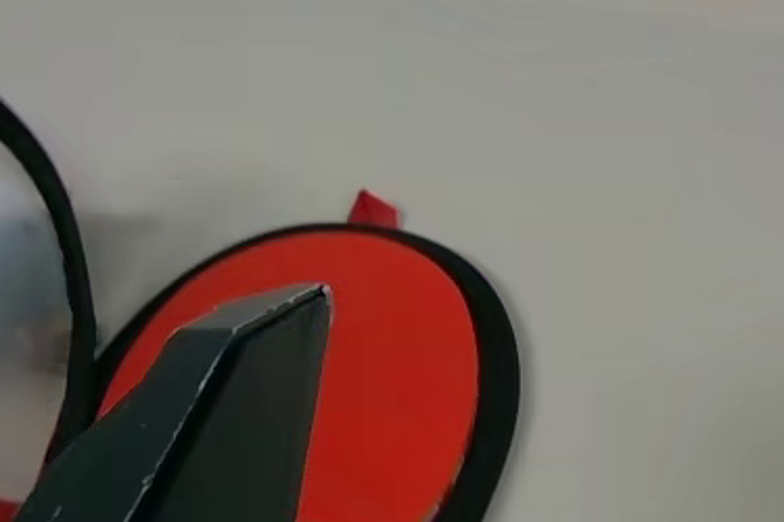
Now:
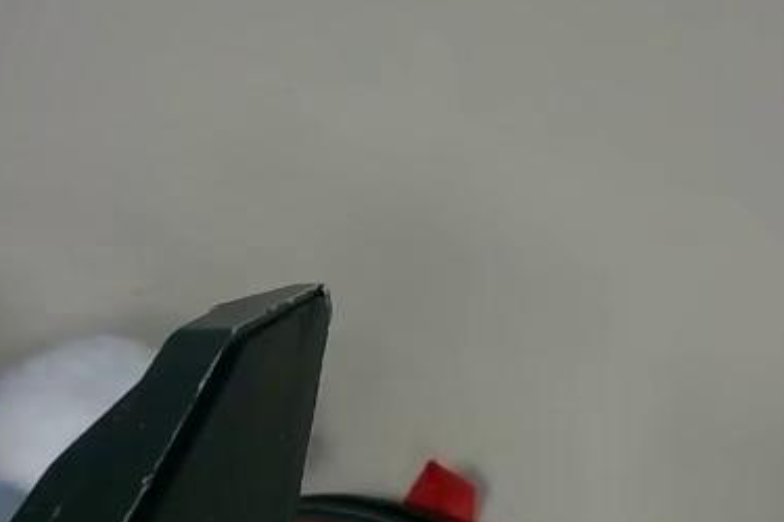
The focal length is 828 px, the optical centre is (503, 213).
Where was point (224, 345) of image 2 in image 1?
on the gripper
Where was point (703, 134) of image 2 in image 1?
[481, 126]
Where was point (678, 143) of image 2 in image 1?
[457, 136]
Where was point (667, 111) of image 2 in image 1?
[447, 107]
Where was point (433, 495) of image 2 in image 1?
hidden
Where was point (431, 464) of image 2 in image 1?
hidden
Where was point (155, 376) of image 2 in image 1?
on the gripper
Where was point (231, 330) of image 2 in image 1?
on the gripper
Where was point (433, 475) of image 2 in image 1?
hidden
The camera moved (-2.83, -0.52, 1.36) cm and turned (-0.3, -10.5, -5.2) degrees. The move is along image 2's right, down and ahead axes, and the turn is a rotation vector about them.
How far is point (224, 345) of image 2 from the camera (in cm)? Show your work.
Same point in image 1: it moves with the camera, so can't triangulate
Estimated depth ~ 7.6 cm
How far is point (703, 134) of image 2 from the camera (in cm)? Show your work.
Same point in image 1: (481, 126)
Lens distortion: small
With the camera's turn undone = (481, 126) rotated by (0.3, 10.5, 5.2) degrees = (642, 126)
Parallax in x = 642 - 703 = -61 px
Pixels from centre = 642 - 503 = 139 px
Depth = (focal length * move right - pixels from centre * move ahead) / parallax = (828 * (-2.83) - 139 * 1.36) / (-61) = (-2343.24 - 189.04) / (-61) = -2532.28 / (-61) = 41.5 cm
